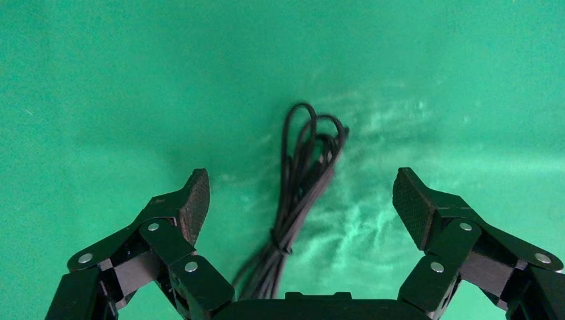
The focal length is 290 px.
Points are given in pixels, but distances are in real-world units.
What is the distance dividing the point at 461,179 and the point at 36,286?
0.252 m

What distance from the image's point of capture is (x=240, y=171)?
159 mm

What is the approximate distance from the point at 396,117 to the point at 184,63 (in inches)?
4.55

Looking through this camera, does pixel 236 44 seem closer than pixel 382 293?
Yes

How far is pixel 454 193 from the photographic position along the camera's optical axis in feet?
0.567

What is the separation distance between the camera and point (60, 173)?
0.151m

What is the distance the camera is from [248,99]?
0.496 ft

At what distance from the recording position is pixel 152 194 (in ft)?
0.515

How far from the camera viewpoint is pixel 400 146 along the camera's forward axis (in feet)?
0.538

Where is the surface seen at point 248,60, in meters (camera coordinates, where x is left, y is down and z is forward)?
(0.018, -0.052, 0.147)

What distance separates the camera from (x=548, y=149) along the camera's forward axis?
17.3 centimetres

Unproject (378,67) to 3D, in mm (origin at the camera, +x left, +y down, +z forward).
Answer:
(-50, -51, 154)

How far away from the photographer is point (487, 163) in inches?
6.74

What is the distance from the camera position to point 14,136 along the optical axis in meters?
0.145

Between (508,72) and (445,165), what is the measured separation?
0.061 metres

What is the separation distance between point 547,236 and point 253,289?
19.0 cm

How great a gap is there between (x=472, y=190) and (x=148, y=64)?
0.636 ft

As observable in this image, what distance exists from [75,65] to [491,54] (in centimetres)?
21.6

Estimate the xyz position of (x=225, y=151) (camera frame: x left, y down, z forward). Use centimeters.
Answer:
(3.1, -0.6, 15.6)
